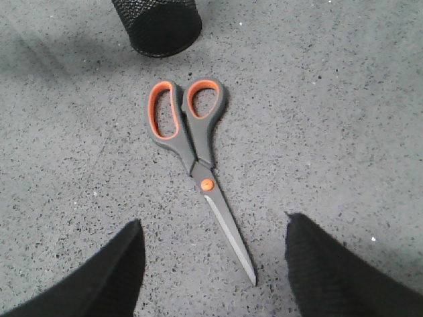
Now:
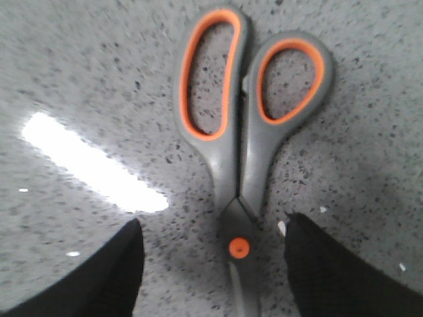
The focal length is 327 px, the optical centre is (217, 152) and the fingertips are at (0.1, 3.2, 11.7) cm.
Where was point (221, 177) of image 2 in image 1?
[184, 153]
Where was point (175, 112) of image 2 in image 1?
[151, 135]
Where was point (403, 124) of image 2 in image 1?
[273, 98]
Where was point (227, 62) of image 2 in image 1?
[171, 102]
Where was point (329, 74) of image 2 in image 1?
[222, 88]
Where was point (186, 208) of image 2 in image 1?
[172, 182]
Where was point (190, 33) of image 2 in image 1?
[148, 98]
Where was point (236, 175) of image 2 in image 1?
[193, 150]
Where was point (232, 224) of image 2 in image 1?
[199, 174]
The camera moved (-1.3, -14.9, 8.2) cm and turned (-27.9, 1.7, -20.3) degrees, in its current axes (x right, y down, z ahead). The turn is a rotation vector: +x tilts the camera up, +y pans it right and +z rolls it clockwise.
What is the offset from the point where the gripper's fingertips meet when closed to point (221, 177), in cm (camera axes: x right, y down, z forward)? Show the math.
In image 1: (184, 153)
Lens distortion: small
Without the rotation = (184, 153) rotated by (27.9, -1.7, 20.3) degrees = (202, -32)
Shift in y = -32 − 177 = -209 px
Pixels from centre = -32 − 152 = -184 px
Depth = (focal length × move down − pixels from centre × move ahead) / shift = (327 × (-14.9) − (-184) × 8.2) / (-209) = (-4872.3 − (-1508.8)) / (-209) = -3363.5 / (-209) = 16.1 cm
Right of the camera = (x − centre x) × depth / focal length = (221 − 217) × 16.1 / 327 = 0.2 cm
Down from the camera = (y − centre y) × depth / focal length = (177 − 152) × 16.1 / 327 = 1.2 cm
From the fingertips = (right, down, depth) − fingertips = (0.2, 1.2, 16.1) − (0.1, 3.2, 11.7) = (0.1, -2.0, 4.4) cm
If I closed now, would that point be between the fingertips? no
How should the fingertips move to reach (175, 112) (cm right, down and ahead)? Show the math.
In image 1: (151, 135)
Lens distortion: small
Without the rotation = (151, 135) rotated by (27.9, -1.7, 20.3) degrees = (172, -71)
Shift in y = -71 − 112 = -183 px
Pixels from centre = -71 − 152 = -223 px
Depth = (focal length × move down − pixels from centre × move ahead) / shift = (327 × (-14.9) − (-223) × 8.2) / (-183) = (-4872.3 − (-1828.6)) / (-183) = -3043.7 / (-183) = 16.6 cm
Right of the camera = (x − centre x) × depth / focal length = (175 − 217) × 16.6 / 327 = -2.1 cm
Down from the camera = (y − centre y) × depth / focal length = (112 − 152) × 16.6 / 327 = -2.0 cm
From the fingertips = (right, down, depth) − fingertips = (-2.1, -2.0, 16.6) − (0.1, 3.2, 11.7) = (-2.2, -5.2, 4.9) cm
If I closed now, would that point be between the fingertips? no
